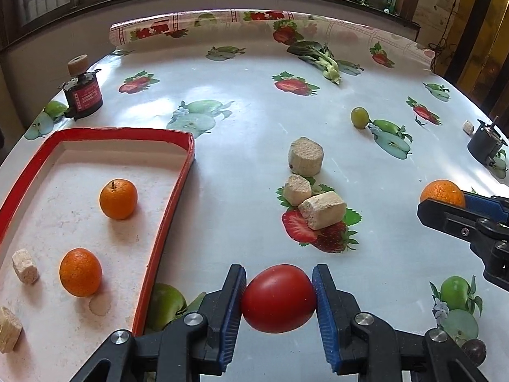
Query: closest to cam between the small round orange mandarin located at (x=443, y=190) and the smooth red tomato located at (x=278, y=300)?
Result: I'd say the smooth red tomato.
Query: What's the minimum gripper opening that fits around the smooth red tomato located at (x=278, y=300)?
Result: I'd say 3.3 centimeters.
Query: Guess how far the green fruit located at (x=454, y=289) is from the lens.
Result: It's about 19.2 centimeters away.
